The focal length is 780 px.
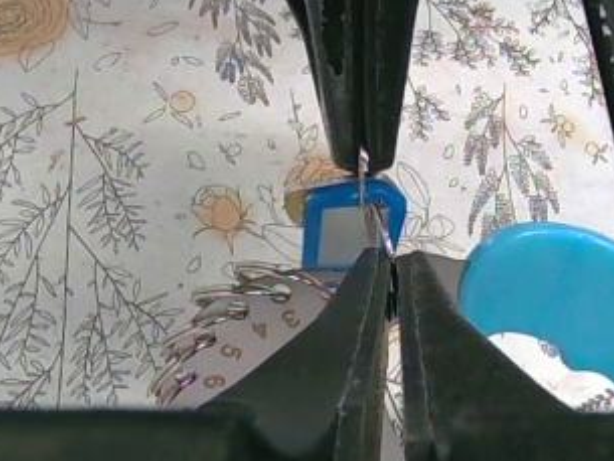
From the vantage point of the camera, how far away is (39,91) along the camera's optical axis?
0.968ft

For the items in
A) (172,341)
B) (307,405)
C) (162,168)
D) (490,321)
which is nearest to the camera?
(307,405)

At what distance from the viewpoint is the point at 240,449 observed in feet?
0.129

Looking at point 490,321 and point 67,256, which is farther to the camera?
point 67,256

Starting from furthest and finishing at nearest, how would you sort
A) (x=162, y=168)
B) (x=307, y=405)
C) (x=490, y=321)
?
1. (x=162, y=168)
2. (x=490, y=321)
3. (x=307, y=405)

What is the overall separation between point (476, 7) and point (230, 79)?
108mm

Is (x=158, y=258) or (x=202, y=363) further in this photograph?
(x=158, y=258)

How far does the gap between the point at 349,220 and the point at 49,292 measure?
0.449ft

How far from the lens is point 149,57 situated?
30.3 centimetres

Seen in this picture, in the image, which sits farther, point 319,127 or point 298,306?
point 319,127

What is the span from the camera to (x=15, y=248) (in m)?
0.271

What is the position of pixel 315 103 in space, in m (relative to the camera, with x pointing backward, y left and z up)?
(-0.297, -0.003, 0.048)

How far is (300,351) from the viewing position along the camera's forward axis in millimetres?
98

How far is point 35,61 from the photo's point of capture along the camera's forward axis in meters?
0.300

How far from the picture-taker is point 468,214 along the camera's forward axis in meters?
0.281

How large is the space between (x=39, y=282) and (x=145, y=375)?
47 millimetres

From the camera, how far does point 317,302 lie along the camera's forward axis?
160 millimetres

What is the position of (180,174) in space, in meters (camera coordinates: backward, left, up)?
(-0.284, 0.044, 0.020)

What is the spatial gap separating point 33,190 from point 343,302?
193mm

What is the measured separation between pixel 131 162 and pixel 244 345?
137 mm

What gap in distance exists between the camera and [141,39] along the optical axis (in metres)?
0.306

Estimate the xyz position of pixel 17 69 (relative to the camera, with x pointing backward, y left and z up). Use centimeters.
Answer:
(-29.8, 10.6, 6.0)
